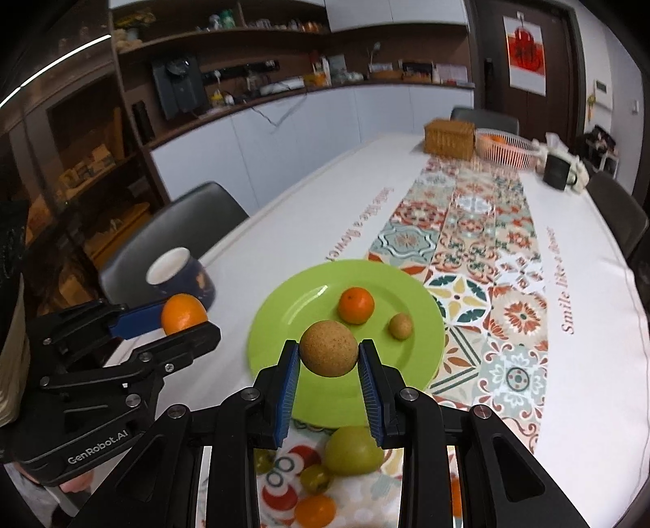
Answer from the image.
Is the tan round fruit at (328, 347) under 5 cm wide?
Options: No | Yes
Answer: Yes
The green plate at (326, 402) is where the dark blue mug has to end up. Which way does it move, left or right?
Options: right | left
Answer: right
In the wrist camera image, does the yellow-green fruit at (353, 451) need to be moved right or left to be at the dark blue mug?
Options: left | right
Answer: left
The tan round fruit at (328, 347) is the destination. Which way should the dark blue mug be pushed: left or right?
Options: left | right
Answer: right
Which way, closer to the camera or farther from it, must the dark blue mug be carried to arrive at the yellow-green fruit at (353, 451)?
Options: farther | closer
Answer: closer
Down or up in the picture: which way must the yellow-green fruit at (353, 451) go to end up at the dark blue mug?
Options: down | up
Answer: up
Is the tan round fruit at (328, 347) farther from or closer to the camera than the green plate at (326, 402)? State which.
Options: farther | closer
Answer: closer
